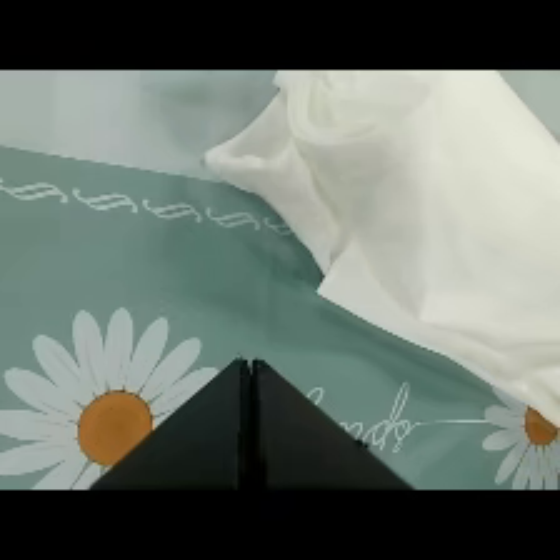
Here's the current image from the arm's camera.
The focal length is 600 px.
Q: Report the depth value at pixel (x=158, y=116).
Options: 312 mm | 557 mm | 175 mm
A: 312 mm
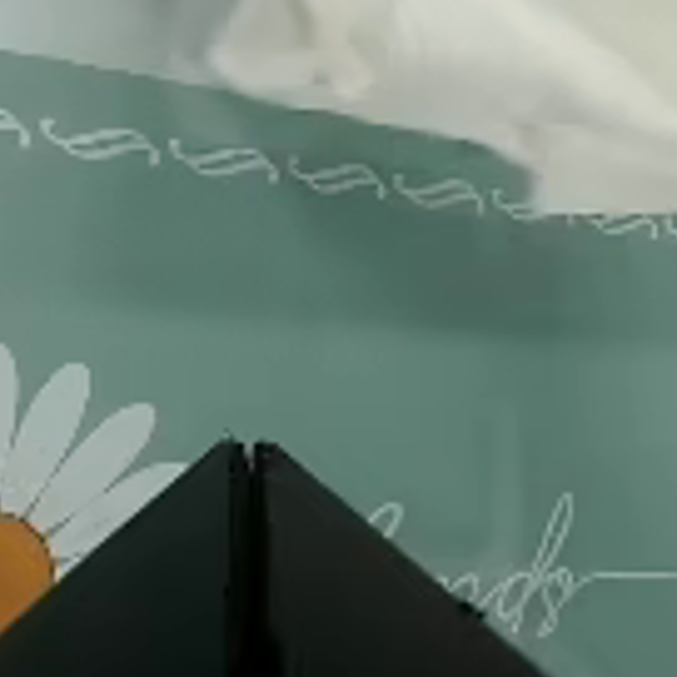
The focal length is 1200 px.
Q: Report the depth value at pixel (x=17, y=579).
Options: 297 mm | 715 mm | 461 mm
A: 297 mm
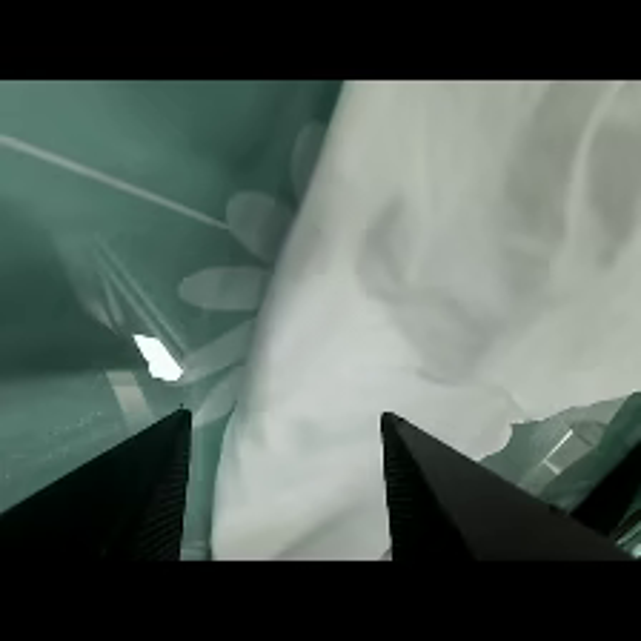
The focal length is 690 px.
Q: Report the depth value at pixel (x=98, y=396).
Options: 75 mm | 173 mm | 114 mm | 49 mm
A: 173 mm
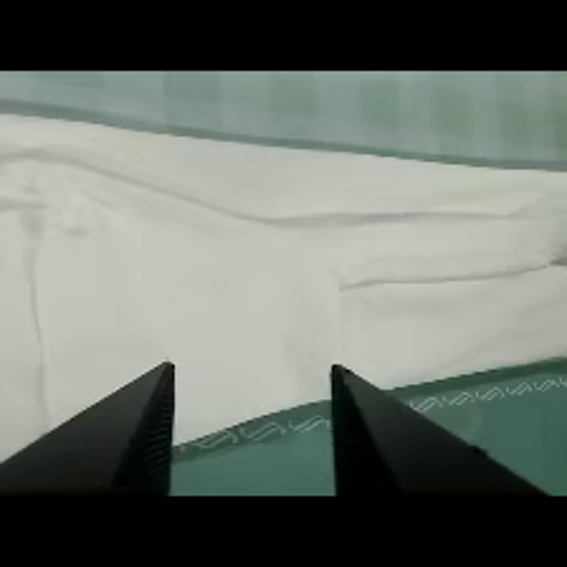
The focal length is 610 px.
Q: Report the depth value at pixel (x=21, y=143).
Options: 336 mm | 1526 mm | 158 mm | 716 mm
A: 336 mm
